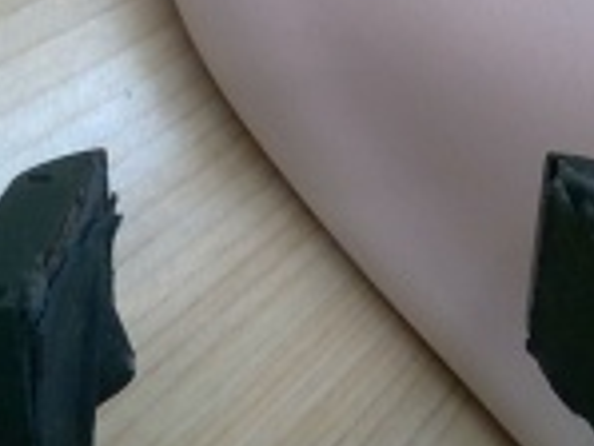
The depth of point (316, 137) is 16.4 centimetres.
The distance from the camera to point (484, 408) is 18.3 centimetres.
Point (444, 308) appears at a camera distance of 16.6 centimetres.
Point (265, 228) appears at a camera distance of 17.6 centimetres.
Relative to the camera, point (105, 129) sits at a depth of 16.8 centimetres.
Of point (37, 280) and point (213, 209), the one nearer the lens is point (37, 280).
